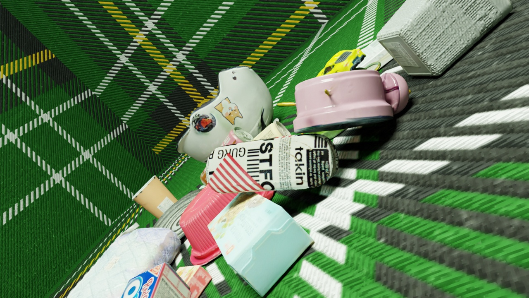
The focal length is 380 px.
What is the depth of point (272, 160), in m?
0.44
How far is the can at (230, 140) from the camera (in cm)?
84.4
